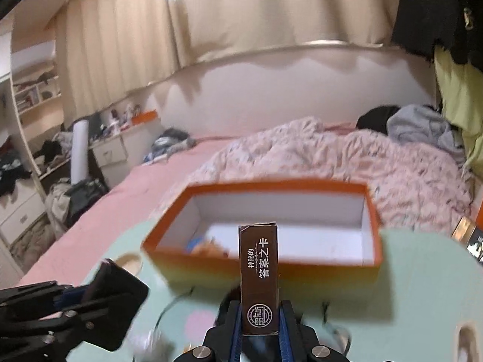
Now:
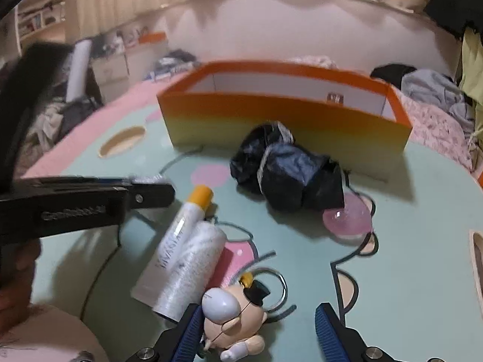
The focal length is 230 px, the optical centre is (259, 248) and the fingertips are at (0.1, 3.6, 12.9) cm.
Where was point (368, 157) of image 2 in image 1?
[342, 293]
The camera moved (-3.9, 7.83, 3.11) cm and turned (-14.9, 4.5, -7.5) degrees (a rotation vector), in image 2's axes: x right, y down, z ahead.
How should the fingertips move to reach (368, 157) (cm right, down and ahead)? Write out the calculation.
Match in image 1: (342, 293)
Lens distortion: too large to triangulate
Estimated depth ≈ 17.7 cm
Right of the camera ≈ 9.8 cm
Down from the camera ≈ -8.2 cm
From the fingertips = (right, down, depth) - fingertips = (9.8, -8.2, 17.7) - (0.1, 3.6, 12.9) = (9.7, -11.8, 4.8) cm
Between the fingers? no
